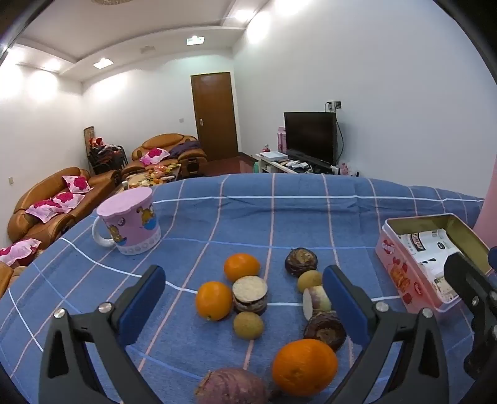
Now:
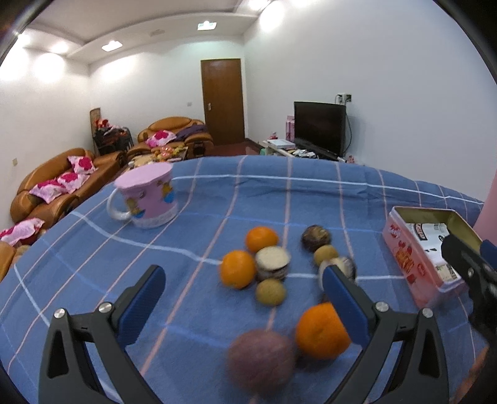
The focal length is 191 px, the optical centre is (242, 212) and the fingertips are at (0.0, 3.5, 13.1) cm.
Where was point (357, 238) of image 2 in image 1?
[348, 257]
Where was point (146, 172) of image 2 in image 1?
[126, 199]
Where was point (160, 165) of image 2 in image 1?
[141, 190]
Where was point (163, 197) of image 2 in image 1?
[144, 224]
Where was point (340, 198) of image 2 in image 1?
[328, 214]
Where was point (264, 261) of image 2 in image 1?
[241, 292]
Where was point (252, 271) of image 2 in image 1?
[229, 302]
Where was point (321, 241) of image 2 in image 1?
[306, 265]
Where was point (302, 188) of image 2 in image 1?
[287, 207]
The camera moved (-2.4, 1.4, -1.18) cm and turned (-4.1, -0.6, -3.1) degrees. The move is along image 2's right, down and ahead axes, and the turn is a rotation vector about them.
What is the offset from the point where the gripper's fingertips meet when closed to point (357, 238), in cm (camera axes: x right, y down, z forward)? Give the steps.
In image 1: (348, 257)
Lens distortion: too large to triangulate
Estimated depth ≈ 23.3 cm
Right of the camera ≈ 16.3 cm
Down from the camera ≈ 3.7 cm
From the fingertips = (right, down, depth) − fingertips = (16.3, 3.7, 23.3) − (0.0, 3.5, 13.1) = (16.3, 0.2, 10.2) cm
If I closed now, would that point be between the fingertips? no
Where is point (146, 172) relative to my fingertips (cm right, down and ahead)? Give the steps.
In image 1: (126, 199)
Lens distortion: too large to triangulate
Estimated depth ≈ 27.0 cm
Right of the camera ≈ -15.3 cm
Down from the camera ≈ -6.3 cm
From the fingertips = (right, down, depth) − fingertips = (-15.3, -6.3, 27.0) − (0.0, 3.5, 13.1) = (-15.3, -9.8, 13.9) cm
If I closed now, would that point be between the fingertips? no
